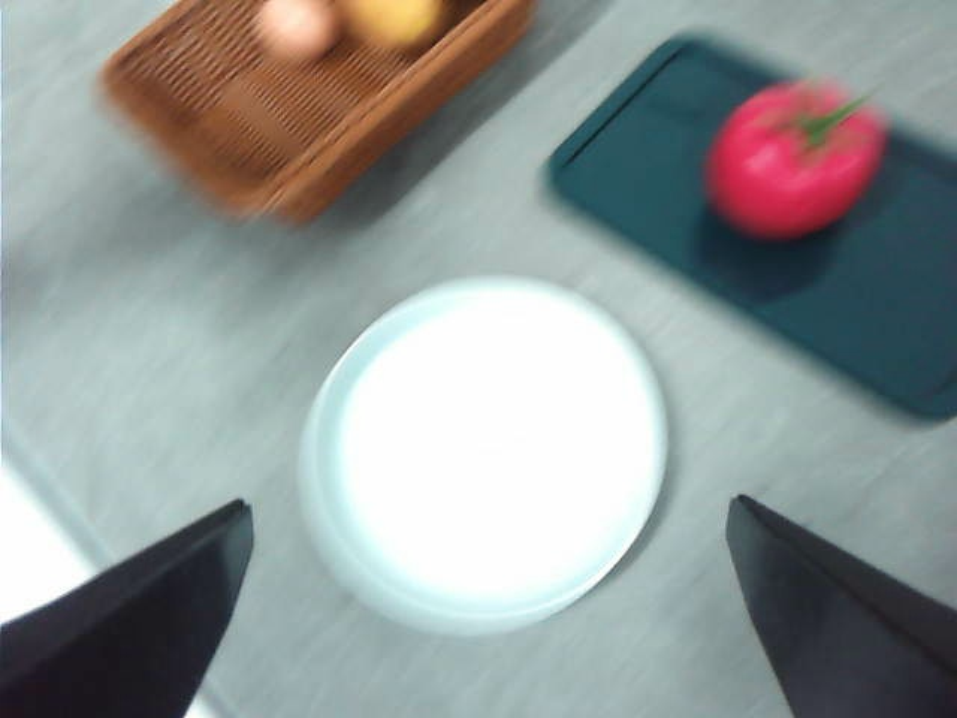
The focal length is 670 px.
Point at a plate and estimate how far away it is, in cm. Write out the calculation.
Location: (483, 456)
Endpoints: (355, 344), (610, 567)
Size in the image = √((610 - 355)² + (567 - 344)²) = 339 px
Real size ≈ 18.5 cm
Distance = focal length × real size / size in the image = 670 × 18.5 / 339 = 36.6 cm
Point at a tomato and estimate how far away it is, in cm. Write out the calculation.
Location: (796, 156)
Endpoints: (728, 117), (854, 200)
Size in the image = √((854 - 728)² + (200 - 117)²) = 151 px
Real size ≈ 7.6 cm
Distance = focal length × real size / size in the image = 670 × 7.6 / 151 = 33.7 cm
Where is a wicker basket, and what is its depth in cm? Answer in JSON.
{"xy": [271, 135], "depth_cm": 47.5}
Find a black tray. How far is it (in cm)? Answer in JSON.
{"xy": [862, 292], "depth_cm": 36.3}
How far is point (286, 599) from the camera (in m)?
0.352
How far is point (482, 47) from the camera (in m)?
0.441
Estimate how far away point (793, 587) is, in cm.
9.9
